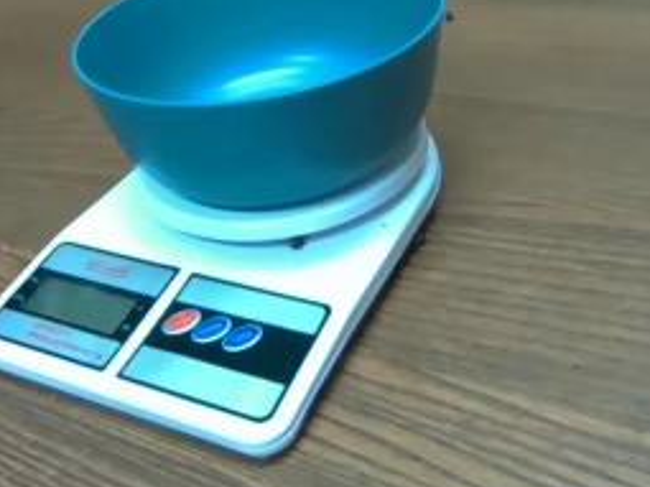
**Question:** how far pixel (595, 421) from pixel (345, 373)
A) 5.3 inches
B) 3.7 inches
C) 7.6 inches
D) 10.8 inches
**Answer:** B)

**Question:** Guess how far pixel (556, 358) is from the lens.
A) 3.6 inches
B) 1.9 inches
C) 12.7 inches
D) 6.7 inches
**Answer:** C)

**Question:** For this image, determine the depth of pixel (595, 421).
A) 16.7 inches
B) 34.3 inches
C) 24.0 inches
D) 11.7 inches
**Answer:** D)

**Question:** Can you tell how far pixel (363, 164) is from the camera?
A) 55.1 inches
B) 13.7 inches
C) 27.5 inches
**Answer:** B)

**Question:** Next: depth of pixel (345, 373) minus depth of pixel (592, 467).
A) 1.2 inches
B) 1.9 inches
**Answer:** B)

**Question:** What's the range from the camera to pixel (465, 126)?
A) 33.7 inches
B) 61.3 inches
C) 18.5 inches
D) 10.2 inches
**Answer:** C)

**Question:** Can you measure pixel (592, 467) to pixel (110, 337)?
A) 7.4 inches
B) 3.9 inches
**Answer:** A)

**Question:** Need depth of pixel (110, 337) from the camera.
A) 21.4 inches
B) 13.4 inches
**Answer:** B)

